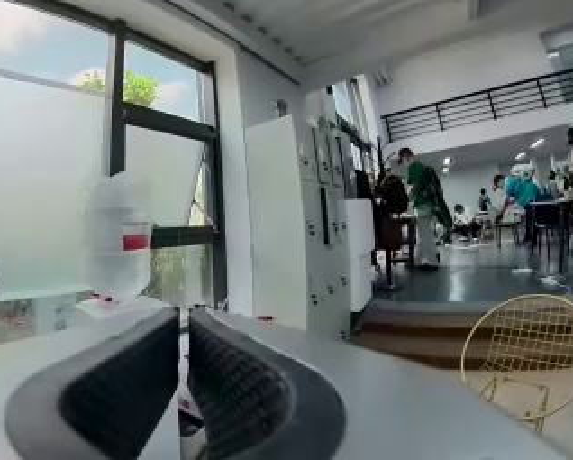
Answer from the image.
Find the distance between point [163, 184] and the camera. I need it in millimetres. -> 1719 millimetres
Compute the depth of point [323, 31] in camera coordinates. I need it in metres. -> 2.29 metres
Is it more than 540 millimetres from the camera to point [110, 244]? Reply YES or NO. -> YES
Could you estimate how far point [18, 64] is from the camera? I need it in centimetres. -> 80 centimetres
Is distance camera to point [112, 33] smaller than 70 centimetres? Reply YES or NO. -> NO
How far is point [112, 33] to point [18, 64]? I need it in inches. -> 26 inches
